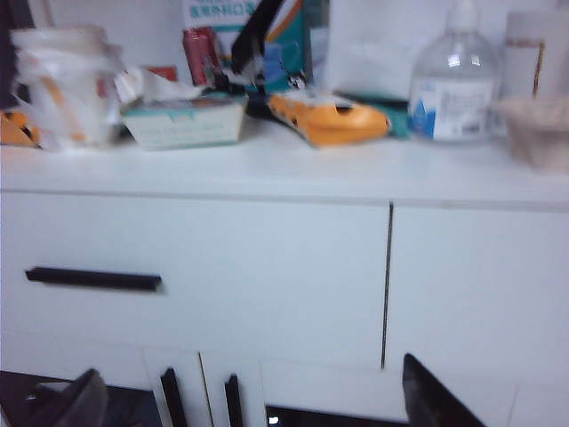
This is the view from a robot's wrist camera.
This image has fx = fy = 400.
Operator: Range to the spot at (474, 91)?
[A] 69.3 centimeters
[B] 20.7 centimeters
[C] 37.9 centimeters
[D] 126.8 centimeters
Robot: C
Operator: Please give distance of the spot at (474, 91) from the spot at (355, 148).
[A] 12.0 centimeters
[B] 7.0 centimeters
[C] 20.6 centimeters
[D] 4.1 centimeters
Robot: A
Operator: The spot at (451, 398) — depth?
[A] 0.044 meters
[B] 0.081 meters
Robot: B
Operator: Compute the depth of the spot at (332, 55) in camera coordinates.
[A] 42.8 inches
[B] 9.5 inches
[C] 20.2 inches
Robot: C
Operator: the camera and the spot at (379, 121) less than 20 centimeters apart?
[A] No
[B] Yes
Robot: A
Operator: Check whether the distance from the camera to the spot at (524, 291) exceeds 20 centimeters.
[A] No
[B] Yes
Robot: B
